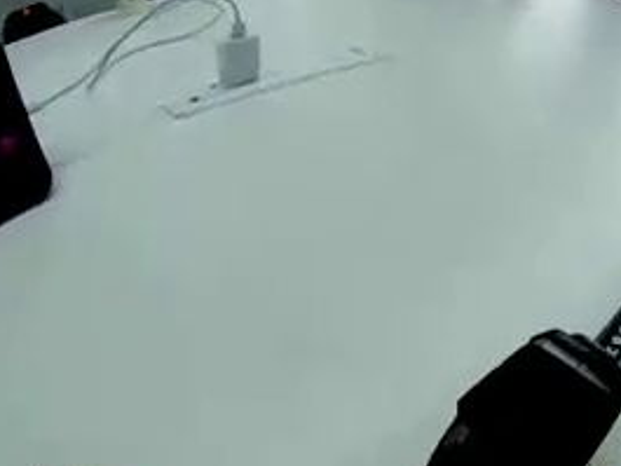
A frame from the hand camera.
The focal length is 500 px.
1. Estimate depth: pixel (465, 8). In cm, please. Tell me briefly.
About 90.0 centimetres from the camera.
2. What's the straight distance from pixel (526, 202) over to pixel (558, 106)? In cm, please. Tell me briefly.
Close to 23.8 centimetres.
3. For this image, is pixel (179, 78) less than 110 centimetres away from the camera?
yes
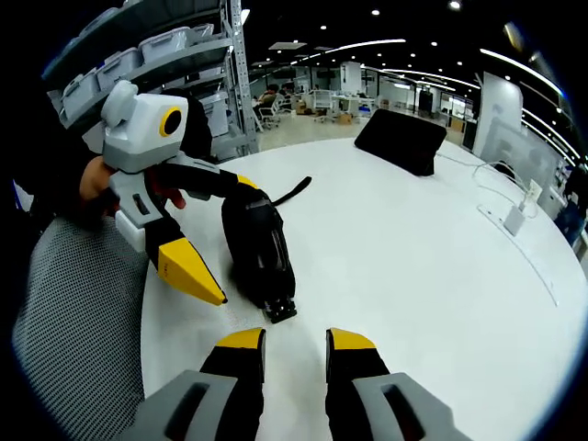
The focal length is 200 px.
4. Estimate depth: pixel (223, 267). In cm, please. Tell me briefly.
About 21.2 centimetres from the camera.
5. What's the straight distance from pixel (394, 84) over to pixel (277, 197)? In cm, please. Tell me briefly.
Close to 596.7 centimetres.
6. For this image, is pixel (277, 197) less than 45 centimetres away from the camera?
yes
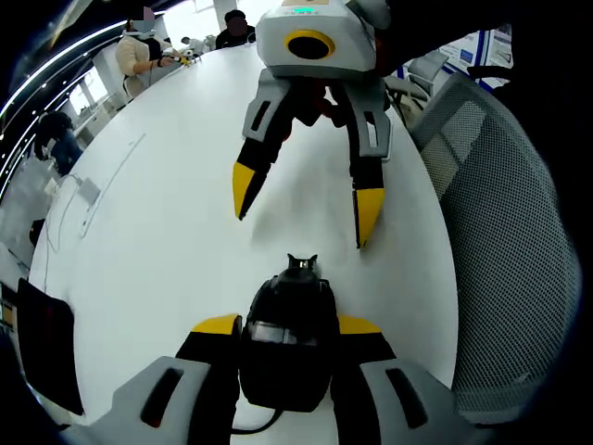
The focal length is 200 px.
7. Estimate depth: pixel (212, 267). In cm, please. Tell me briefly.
About 18.1 centimetres from the camera.
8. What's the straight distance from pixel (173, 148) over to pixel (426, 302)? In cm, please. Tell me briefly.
Close to 43.8 centimetres.
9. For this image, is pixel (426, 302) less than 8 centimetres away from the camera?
no
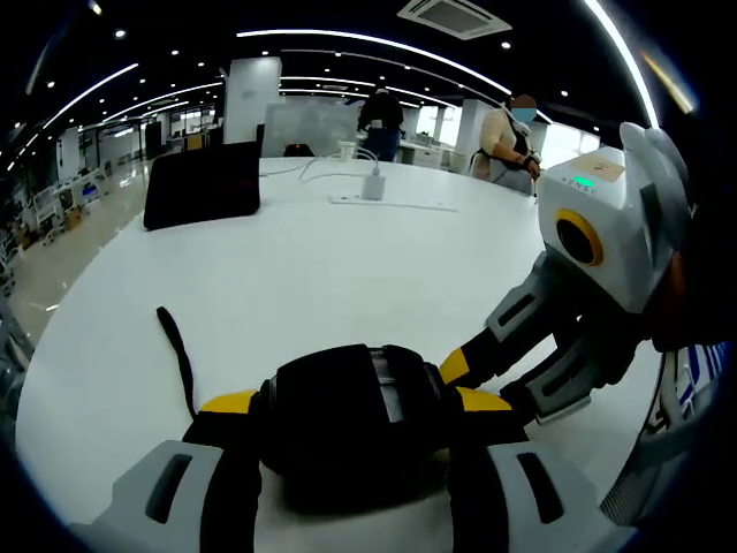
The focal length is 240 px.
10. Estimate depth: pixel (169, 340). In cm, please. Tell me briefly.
About 16.2 centimetres from the camera.
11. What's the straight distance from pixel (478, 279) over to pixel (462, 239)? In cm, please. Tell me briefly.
Close to 13.0 centimetres.
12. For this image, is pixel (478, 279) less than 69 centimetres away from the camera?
yes
